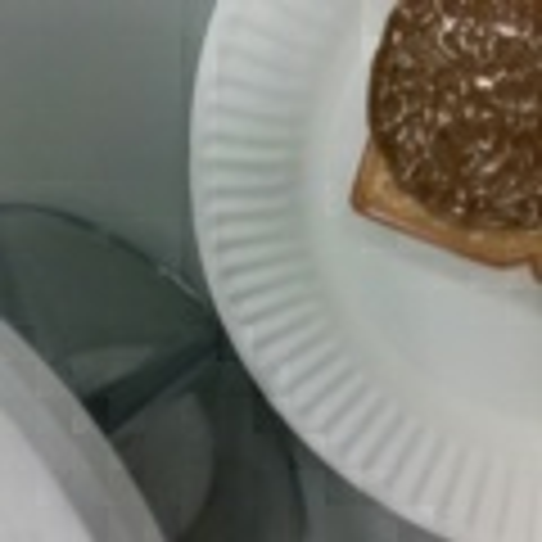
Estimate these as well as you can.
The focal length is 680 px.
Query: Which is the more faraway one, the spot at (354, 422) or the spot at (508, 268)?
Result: the spot at (354, 422)
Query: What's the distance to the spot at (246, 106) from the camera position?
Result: approx. 0.22 meters
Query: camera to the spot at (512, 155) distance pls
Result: approx. 0.18 meters
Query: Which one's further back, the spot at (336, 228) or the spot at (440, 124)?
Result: the spot at (336, 228)
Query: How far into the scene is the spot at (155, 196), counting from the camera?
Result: approx. 0.26 meters
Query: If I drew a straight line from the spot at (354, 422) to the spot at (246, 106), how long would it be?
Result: approx. 0.11 meters
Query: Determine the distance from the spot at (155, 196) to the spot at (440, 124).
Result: approx. 0.12 meters
